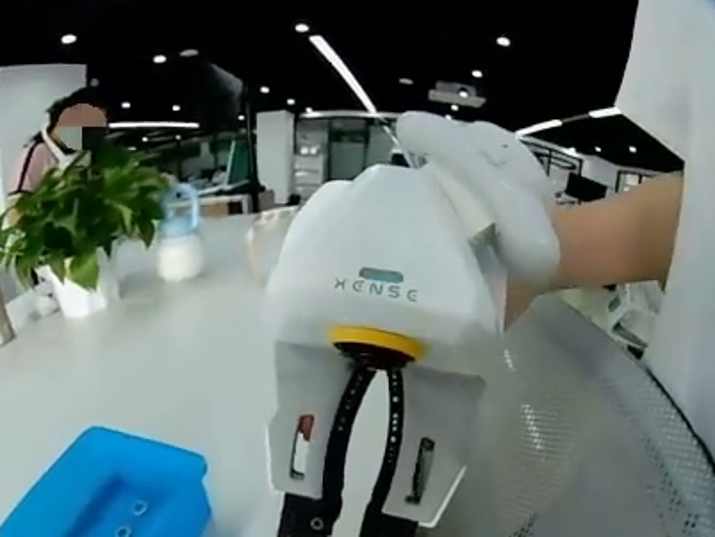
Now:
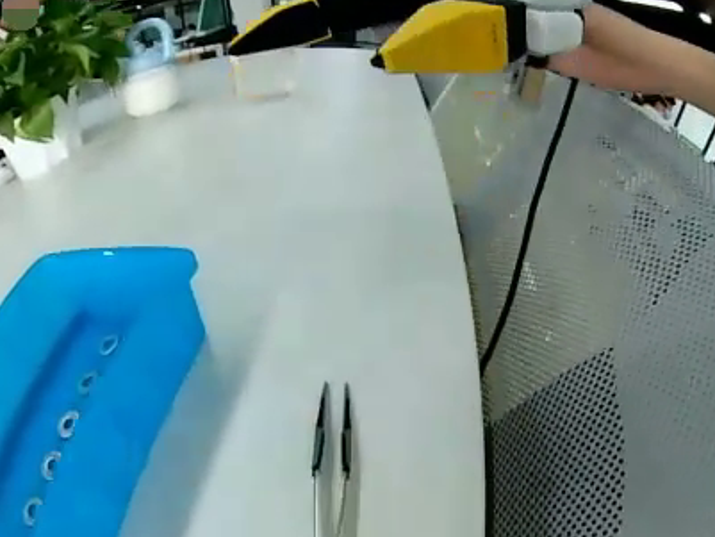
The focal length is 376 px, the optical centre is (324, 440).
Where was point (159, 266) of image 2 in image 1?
[179, 464]
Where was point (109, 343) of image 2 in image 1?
[140, 507]
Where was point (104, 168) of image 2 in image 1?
[137, 331]
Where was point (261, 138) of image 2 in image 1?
[266, 326]
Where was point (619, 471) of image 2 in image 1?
out of view
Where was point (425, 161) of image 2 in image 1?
hidden
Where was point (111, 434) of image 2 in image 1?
out of view
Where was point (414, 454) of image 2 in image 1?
out of view
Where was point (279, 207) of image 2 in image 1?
[273, 405]
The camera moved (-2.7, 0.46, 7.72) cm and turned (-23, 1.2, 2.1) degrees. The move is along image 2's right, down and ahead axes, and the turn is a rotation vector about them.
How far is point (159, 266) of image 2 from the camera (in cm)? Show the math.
Same point in image 1: (179, 464)
Lens distortion: too large to triangulate
Depth ≈ 15.4 cm
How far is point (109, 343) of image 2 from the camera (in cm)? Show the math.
Same point in image 1: (140, 507)
Lens distortion: too large to triangulate
Depth ≈ 19.1 cm
